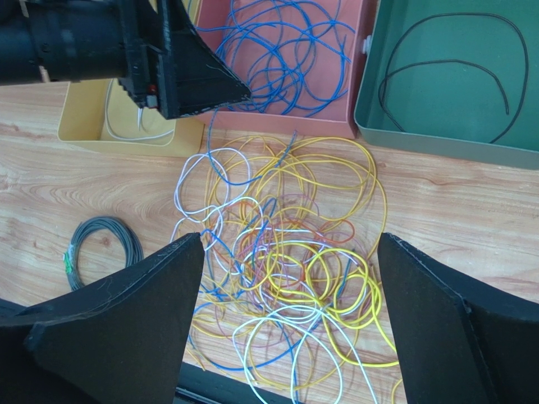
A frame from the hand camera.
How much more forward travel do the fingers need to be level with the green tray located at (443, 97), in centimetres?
24.1 centimetres or so.
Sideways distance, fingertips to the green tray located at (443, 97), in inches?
Best guess: 6.3 inches right.
